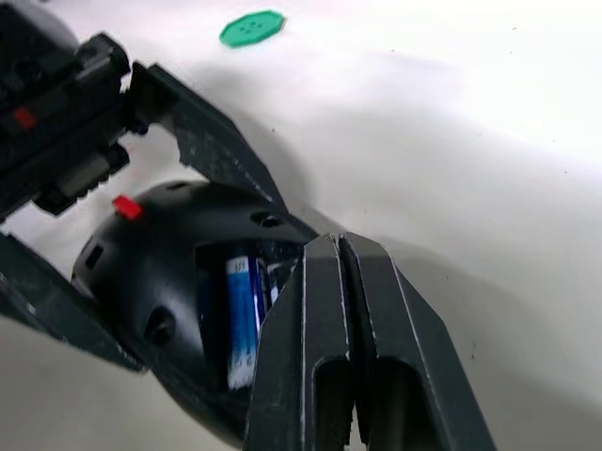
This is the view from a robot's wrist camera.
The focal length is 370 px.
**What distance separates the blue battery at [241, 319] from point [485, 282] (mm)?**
I'd say 68 mm.

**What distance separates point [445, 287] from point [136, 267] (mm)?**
I'd say 87 mm.

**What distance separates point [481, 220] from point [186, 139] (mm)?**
I'd say 103 mm.

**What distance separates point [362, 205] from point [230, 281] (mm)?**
I'd say 56 mm.

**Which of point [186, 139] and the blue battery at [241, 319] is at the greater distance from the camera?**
I'd go with point [186, 139].

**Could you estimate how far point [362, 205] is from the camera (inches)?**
The camera is 5.1 in from point [362, 205].

